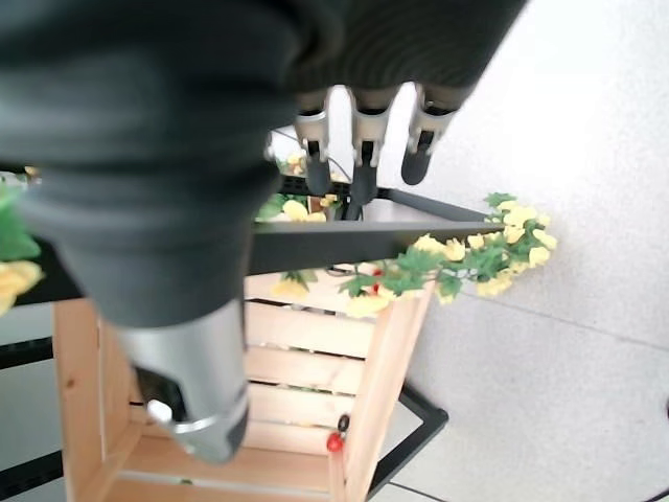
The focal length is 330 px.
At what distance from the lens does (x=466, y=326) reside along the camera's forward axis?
29.01 inches

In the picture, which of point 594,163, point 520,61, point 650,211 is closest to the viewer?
point 650,211

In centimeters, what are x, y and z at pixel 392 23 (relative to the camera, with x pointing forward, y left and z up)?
(6.6, -1.5, 4.8)

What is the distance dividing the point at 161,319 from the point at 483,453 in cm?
86.4

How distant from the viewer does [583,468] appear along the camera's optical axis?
61.4 cm

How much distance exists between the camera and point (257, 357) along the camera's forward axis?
48.0cm

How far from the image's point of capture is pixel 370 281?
29.6 cm

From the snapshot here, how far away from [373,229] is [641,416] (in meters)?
0.65

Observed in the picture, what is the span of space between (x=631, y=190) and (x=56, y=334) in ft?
2.74

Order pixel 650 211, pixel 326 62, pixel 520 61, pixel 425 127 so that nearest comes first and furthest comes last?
1. pixel 326 62
2. pixel 425 127
3. pixel 650 211
4. pixel 520 61

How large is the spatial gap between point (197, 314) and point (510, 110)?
2.635 feet

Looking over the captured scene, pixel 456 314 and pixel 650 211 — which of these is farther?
pixel 456 314

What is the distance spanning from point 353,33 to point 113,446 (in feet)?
1.75

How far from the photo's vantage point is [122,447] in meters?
0.44

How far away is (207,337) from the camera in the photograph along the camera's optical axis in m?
0.07

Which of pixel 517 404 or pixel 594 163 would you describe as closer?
pixel 594 163

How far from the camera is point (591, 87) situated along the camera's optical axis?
0.59 meters

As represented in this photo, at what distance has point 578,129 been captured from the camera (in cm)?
60.5

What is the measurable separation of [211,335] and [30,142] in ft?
0.14

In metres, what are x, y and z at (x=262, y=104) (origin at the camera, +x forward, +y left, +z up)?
(0.054, 0.009, 0.027)

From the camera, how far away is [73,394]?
33.1cm

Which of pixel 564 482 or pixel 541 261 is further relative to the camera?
pixel 564 482

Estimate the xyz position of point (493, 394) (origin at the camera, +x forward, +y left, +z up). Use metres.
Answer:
(0.708, -0.373, -0.272)
